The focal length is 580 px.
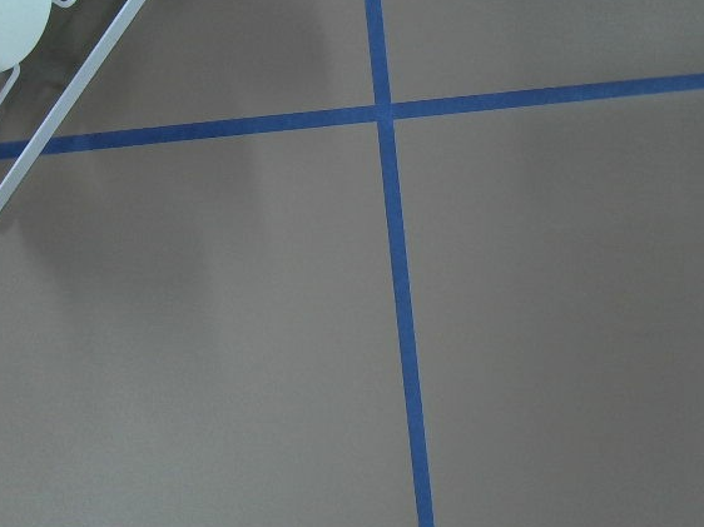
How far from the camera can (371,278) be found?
35.4cm

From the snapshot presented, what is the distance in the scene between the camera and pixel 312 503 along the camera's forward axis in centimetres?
35.5

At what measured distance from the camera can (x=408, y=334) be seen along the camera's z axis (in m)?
0.354

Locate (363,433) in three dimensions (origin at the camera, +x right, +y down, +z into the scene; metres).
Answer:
(0.007, 0.104, 0.355)

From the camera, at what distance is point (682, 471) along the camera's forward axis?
0.356m

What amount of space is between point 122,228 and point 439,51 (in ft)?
0.715

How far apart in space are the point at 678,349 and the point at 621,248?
0.073 metres

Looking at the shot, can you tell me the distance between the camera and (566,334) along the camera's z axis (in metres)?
0.355

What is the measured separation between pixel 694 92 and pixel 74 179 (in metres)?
0.379

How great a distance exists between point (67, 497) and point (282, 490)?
0.428 feet

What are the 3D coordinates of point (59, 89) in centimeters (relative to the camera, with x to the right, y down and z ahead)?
(-17.3, -10.3, 35.1)

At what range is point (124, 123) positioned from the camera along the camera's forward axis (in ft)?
1.155

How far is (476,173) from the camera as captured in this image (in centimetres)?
35.4

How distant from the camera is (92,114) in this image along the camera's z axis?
1.154ft

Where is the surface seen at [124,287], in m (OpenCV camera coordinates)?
(-0.136, 0.014, 0.353)

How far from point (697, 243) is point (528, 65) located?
15.1 cm

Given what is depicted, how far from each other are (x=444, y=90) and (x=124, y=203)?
20.3 centimetres

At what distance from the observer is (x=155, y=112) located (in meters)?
0.352
